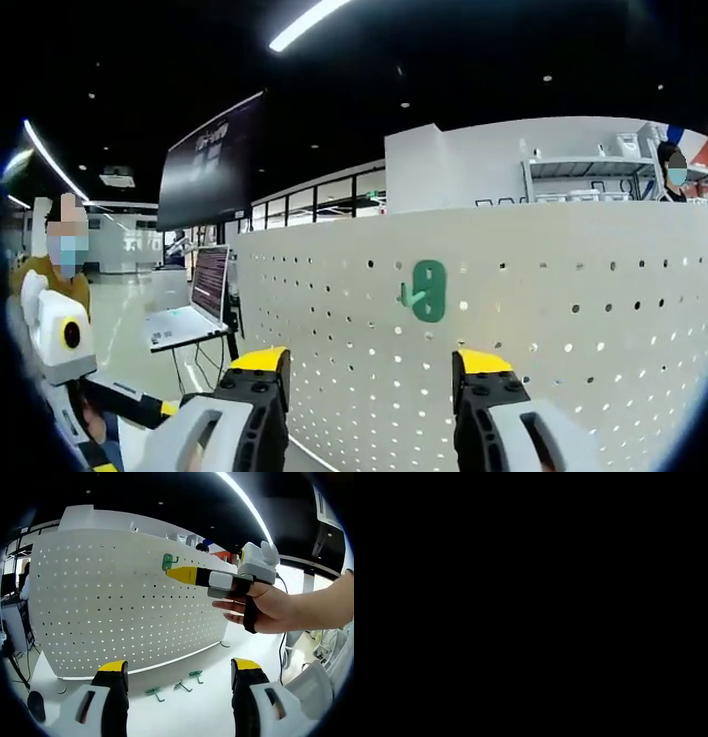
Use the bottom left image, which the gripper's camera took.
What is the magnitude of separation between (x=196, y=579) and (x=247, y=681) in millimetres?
136

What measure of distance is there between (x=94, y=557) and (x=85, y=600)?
3.44 inches

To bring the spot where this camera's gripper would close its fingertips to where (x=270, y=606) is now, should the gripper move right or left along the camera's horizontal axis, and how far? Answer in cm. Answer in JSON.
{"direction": "right", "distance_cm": 13.6}

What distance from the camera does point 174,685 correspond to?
0.908ft

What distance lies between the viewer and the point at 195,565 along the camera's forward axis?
1.050 ft

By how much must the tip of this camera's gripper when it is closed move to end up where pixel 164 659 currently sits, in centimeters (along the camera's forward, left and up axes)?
(23.3, 4.2, -12.2)

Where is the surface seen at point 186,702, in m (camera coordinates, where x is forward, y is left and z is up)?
(0.224, -0.019, -0.241)

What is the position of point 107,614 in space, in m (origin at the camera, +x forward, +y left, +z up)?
(0.218, 0.152, -0.015)

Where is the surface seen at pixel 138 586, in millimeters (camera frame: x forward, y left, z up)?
(244, 88, 45)

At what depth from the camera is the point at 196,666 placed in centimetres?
37.2

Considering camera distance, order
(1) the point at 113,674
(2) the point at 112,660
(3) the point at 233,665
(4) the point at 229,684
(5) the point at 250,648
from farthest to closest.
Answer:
1. (5) the point at 250,648
2. (4) the point at 229,684
3. (2) the point at 112,660
4. (3) the point at 233,665
5. (1) the point at 113,674

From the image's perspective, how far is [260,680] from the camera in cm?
5.8

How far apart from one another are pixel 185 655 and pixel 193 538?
2.793 meters

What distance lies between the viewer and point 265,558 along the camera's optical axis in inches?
5.50

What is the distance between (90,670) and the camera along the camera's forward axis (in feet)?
0.692

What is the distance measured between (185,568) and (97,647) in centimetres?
25.7

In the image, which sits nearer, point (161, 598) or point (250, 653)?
point (161, 598)

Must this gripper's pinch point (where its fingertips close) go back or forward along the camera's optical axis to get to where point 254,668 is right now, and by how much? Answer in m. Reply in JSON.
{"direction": "back", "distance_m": 0.049}

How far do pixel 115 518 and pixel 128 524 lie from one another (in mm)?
380

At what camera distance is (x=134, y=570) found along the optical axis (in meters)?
0.228

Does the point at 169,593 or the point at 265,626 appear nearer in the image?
the point at 265,626

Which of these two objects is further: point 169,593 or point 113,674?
point 169,593

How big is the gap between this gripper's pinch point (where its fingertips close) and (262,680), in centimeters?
9.4

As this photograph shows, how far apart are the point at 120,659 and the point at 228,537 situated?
162.25 inches

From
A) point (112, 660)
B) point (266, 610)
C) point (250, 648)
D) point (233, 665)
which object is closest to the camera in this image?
point (233, 665)

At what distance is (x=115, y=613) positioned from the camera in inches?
8.99

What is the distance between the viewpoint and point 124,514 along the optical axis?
185.8 cm
